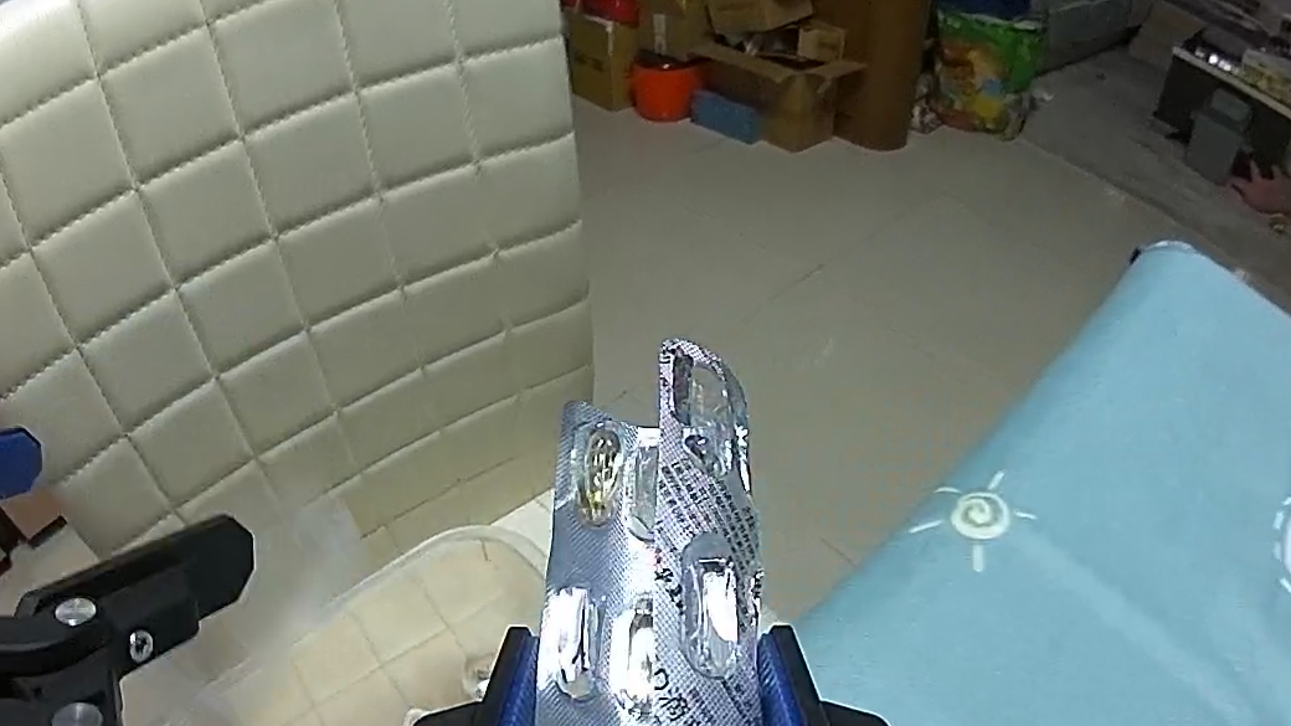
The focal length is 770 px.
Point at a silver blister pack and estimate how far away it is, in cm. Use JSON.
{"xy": [661, 571], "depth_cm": 11.8}
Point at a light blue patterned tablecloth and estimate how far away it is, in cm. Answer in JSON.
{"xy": [1205, 669], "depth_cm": 21.8}
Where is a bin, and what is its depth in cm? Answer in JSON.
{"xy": [251, 706], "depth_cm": 51.9}
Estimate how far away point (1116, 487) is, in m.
0.272
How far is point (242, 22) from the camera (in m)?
0.297
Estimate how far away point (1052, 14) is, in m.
2.281
